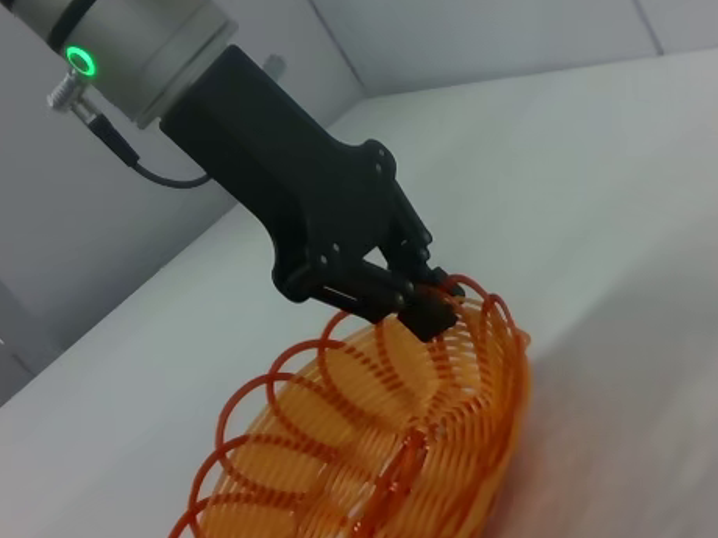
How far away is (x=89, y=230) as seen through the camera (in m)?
0.902

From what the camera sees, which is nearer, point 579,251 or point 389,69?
point 579,251

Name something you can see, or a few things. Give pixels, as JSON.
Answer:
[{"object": "basket", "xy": [364, 495]}]

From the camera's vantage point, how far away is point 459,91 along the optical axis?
0.810 meters

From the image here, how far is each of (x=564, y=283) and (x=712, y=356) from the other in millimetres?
107

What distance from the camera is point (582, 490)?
348 mm

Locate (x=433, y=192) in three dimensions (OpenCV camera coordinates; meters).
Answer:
(0.052, -0.054, 0.661)

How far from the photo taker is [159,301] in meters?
0.822

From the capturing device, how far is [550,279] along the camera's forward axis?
0.474m

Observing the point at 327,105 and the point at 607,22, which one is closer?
the point at 607,22

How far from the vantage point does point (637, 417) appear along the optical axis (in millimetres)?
361

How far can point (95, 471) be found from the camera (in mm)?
601

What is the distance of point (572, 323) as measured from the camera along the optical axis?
43.3 cm

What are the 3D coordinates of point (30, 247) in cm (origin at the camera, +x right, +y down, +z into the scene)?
(-30.8, -2.0, 87.8)

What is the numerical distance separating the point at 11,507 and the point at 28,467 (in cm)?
4.5

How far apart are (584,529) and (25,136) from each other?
2.259 ft

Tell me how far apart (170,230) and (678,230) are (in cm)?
59.6
